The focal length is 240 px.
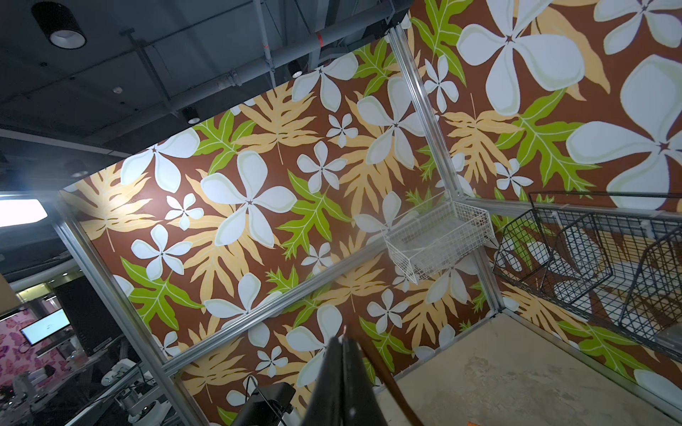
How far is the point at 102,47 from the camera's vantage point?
2628 mm

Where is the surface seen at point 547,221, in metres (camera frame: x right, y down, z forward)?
(0.446, 0.018, 0.511)

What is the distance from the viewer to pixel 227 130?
661 millimetres

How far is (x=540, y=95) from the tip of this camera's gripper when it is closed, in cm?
56.1

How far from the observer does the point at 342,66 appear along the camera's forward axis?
2.327 feet

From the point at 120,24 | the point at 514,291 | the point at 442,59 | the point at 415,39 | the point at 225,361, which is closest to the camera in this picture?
the point at 442,59

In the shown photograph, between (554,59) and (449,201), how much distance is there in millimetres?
447

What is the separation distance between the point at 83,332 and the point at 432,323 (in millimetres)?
1080

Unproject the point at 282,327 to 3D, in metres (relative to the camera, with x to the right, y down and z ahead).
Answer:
(-0.181, 0.339, 0.756)

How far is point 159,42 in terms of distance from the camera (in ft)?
9.316

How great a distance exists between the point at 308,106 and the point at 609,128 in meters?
0.630

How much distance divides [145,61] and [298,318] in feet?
12.041

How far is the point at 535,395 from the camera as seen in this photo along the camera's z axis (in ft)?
1.886

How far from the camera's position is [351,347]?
0.085 m

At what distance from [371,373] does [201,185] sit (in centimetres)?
80.0

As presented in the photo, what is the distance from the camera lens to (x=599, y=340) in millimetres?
568

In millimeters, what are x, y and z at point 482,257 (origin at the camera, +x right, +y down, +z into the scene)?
(499, 148, 832)

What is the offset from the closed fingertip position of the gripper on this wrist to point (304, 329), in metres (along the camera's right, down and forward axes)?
(-0.114, 0.303, 0.676)

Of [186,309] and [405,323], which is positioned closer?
[186,309]

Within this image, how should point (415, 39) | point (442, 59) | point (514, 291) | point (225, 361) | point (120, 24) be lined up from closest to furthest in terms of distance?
1. point (442, 59)
2. point (415, 39)
3. point (225, 361)
4. point (514, 291)
5. point (120, 24)

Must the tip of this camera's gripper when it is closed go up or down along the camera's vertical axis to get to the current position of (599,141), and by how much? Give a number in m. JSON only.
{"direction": "up", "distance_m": 0.159}

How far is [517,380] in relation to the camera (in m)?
0.623

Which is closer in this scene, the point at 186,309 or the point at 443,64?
the point at 443,64

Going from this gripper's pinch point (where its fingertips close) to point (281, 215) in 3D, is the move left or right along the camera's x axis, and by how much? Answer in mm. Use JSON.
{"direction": "left", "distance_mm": 175}

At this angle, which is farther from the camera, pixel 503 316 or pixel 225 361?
pixel 503 316

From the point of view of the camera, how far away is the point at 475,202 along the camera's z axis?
0.704 metres

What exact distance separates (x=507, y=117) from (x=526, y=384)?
2.014 feet
